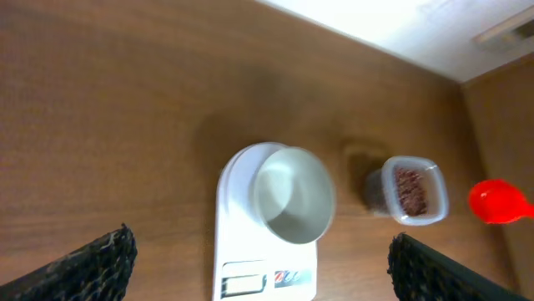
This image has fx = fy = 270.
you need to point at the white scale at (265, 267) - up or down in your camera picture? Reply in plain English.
Direction: down.
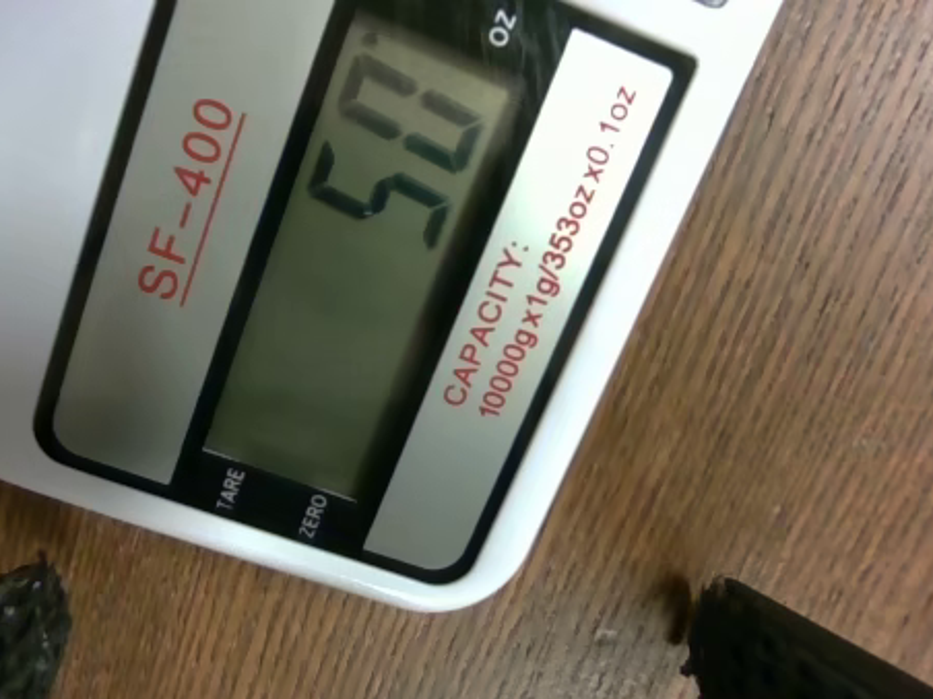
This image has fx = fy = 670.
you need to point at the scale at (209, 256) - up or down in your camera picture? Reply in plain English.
Direction: up.
